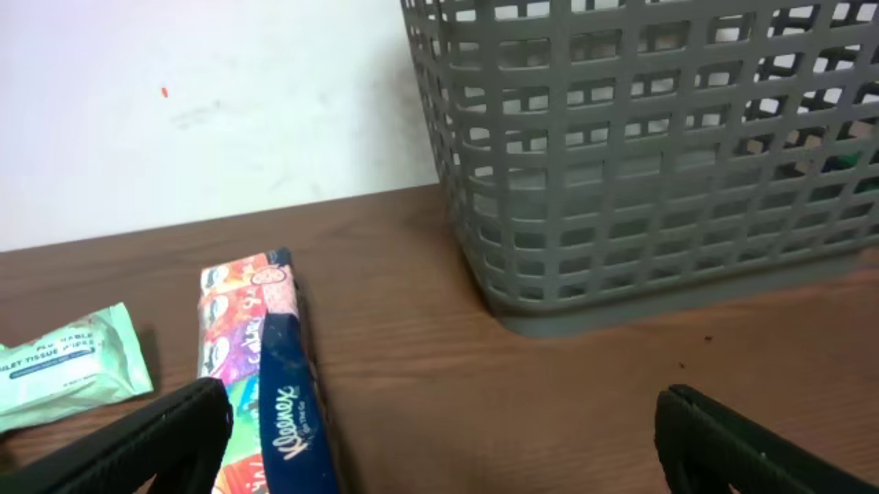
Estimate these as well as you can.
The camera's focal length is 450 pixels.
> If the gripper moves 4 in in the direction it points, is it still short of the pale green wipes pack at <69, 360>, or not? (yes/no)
Yes.
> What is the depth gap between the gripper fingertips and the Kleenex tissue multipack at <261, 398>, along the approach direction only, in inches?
Roughly 4.4 in ahead of the tips.
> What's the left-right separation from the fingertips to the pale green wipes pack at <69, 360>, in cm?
26.2 cm left, roughly.
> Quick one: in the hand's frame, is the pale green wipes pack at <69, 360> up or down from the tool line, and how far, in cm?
For the arm to point straight at the pale green wipes pack at <69, 360>, its up/down shift in the gripper's own frame is 13.6 cm down.
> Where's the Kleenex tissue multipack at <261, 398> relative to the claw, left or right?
Left.
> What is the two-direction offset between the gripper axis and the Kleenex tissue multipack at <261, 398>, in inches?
It's 3.9 in left and 4.4 in down in the gripper's frame.
